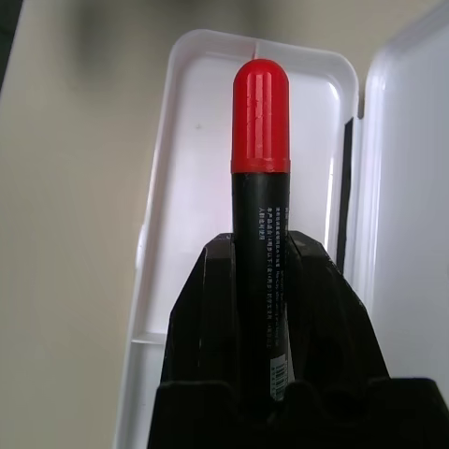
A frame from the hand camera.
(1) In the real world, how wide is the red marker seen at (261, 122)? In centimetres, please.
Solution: 1.5 centimetres.
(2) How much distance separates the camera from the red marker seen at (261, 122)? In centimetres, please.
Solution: 10.3 centimetres.
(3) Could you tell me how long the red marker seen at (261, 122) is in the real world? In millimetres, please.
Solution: 97 millimetres.
